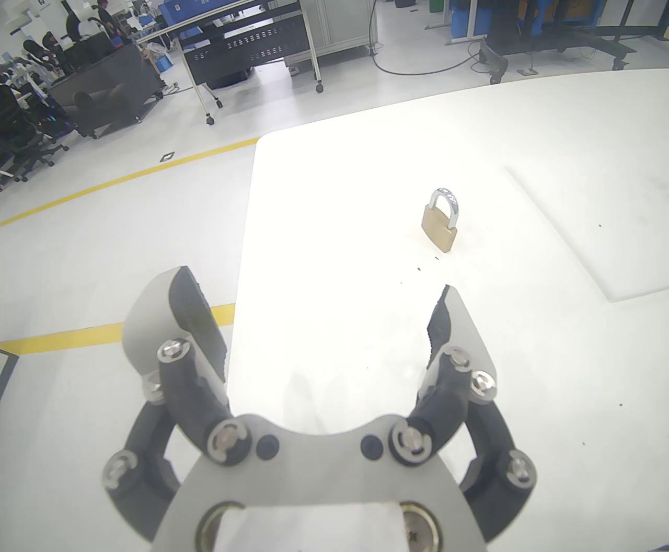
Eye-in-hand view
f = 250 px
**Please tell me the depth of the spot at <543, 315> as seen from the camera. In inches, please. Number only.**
8.4

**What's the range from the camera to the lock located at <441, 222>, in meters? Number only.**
0.251

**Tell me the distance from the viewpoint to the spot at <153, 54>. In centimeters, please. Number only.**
470.8

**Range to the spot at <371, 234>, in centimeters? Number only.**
30.0

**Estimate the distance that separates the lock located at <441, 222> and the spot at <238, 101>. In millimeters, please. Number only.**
3194

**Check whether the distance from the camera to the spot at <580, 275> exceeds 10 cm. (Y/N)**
Y

